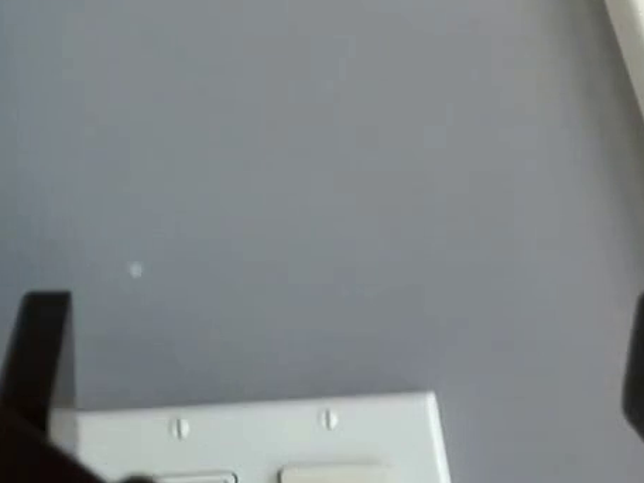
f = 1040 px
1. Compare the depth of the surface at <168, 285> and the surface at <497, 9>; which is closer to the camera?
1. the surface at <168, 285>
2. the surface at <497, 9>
1. the surface at <168, 285>
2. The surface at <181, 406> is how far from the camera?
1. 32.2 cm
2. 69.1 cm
1. 32.2 cm
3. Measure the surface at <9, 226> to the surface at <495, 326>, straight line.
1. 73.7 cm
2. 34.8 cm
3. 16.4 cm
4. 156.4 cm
3. 16.4 cm
